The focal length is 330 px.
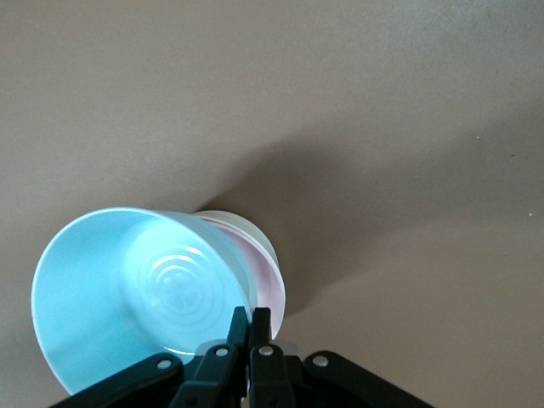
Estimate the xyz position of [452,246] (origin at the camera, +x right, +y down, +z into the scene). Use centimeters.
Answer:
(13.4, 3.1, 24.6)

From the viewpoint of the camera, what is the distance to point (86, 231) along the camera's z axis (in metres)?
0.173

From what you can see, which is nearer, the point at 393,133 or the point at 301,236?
the point at 393,133

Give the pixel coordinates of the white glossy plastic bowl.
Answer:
(246, 229)

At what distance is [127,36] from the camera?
0.772 ft

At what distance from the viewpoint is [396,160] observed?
0.233 m

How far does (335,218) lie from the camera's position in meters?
0.254

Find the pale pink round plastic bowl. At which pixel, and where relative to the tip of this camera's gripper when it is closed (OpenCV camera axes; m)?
(269, 284), offset (0.008, -0.003, 0.073)

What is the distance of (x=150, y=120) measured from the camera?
25.2 cm

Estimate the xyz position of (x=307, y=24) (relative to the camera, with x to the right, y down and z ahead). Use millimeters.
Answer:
(22, -120, 216)

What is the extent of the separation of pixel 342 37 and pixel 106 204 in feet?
0.739

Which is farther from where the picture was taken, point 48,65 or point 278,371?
point 48,65

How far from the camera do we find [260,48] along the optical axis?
225 millimetres

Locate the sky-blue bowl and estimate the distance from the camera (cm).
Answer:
[120, 297], 20.7 cm

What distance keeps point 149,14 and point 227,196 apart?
141mm

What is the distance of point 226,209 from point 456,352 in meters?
0.225

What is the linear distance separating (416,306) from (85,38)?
12.89 inches

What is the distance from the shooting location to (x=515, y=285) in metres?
0.247

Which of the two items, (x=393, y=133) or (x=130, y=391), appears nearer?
(x=130, y=391)

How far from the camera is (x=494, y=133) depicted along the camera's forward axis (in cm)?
21.8
